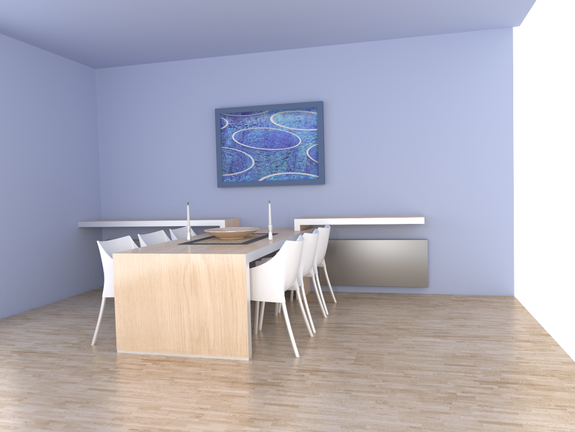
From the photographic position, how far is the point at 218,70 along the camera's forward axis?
5.75 meters

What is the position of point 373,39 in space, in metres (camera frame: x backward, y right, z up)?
(-5.23, 0.90, 1.85)

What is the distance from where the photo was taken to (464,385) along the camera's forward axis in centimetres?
283

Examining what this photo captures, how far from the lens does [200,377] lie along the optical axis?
10.0 ft

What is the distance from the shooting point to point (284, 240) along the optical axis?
429 cm

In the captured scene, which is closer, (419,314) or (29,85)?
(419,314)

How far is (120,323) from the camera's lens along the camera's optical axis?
357 centimetres

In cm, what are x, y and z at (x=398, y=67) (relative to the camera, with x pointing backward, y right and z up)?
(-525, 117, 157)

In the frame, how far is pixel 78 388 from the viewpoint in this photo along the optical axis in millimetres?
2928

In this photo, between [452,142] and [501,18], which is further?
[452,142]

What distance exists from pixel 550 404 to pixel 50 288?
4795 mm

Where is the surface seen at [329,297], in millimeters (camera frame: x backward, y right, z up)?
(-5260, 442, -857)

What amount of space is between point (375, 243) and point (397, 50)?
2.05 meters

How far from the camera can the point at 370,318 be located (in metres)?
4.36

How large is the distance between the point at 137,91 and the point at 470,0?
12.5 feet

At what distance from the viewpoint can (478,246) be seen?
16.9 ft

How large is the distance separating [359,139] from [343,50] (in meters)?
0.97

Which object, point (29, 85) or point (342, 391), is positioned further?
point (29, 85)

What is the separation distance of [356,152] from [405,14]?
147 cm

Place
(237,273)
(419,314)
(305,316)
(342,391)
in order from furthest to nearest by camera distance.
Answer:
(419,314) → (305,316) → (237,273) → (342,391)

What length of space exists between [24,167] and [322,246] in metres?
3.09

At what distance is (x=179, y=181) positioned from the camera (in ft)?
19.5

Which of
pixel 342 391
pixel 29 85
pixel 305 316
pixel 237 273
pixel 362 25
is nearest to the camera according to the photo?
pixel 342 391
